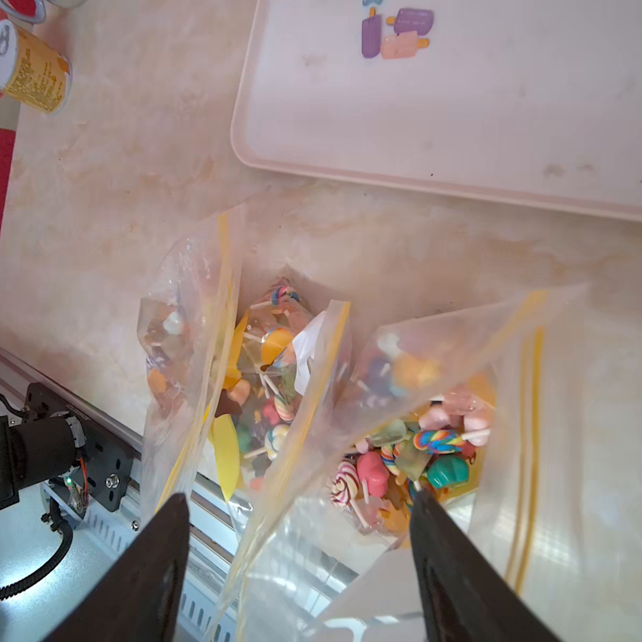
In the eye-in-hand camera, the up/down gap between the gripper's aim and the white tray at (x=609, y=108) is 9.3 cm up.
Right now, the ziploc bag at (x=544, y=549) is 21.9 cm from the gripper tips.
The forward offset of the white tray at (x=609, y=108) from the gripper's fingertips along the tool axis is 18.3 cm.
The TCP must translate sideways to align with the white tray at (x=609, y=108), by 18.7 cm right.
